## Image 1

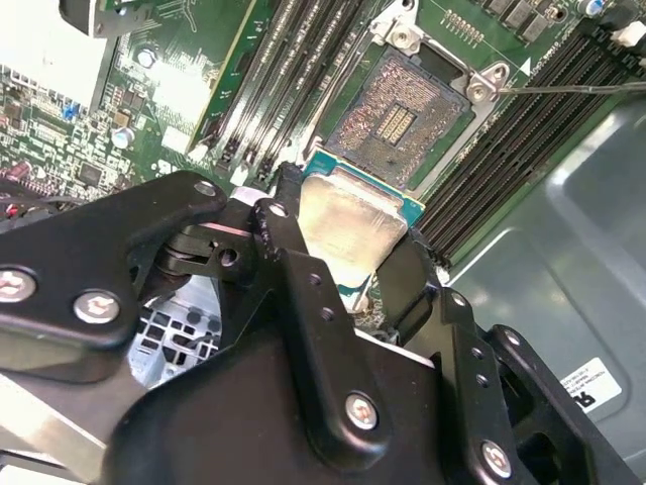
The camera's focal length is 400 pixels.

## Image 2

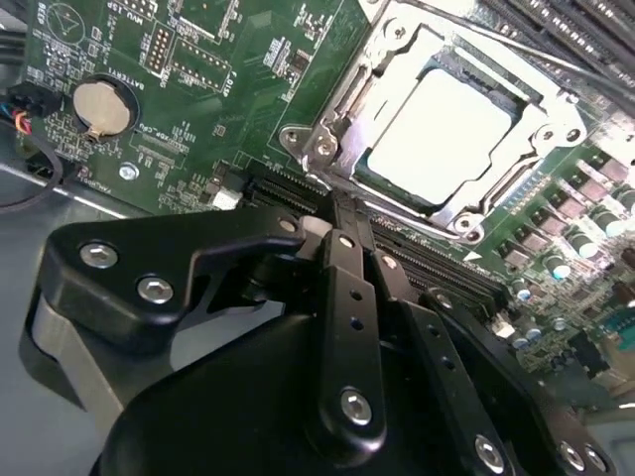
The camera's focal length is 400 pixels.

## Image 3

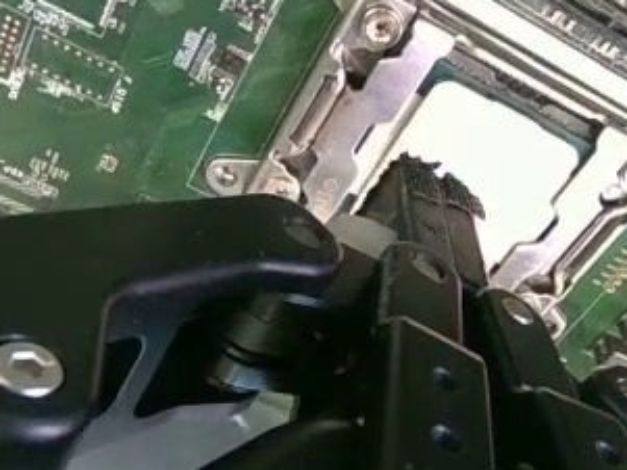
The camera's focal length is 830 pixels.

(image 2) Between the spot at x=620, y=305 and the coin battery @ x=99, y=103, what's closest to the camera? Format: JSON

{"value": "coin battery @ x=99, y=103"}

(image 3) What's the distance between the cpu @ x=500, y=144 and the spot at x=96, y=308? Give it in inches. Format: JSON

{"value_in": 4.7}

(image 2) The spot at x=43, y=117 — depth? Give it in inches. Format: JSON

{"value_in": 5.4}

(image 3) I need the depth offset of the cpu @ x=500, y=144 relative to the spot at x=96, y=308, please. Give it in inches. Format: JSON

{"value_in": 3.9}

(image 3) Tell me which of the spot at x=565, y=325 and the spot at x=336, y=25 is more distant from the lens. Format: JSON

{"value": "spot at x=565, y=325"}

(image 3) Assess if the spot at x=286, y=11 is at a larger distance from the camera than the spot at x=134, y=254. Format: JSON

{"value": true}

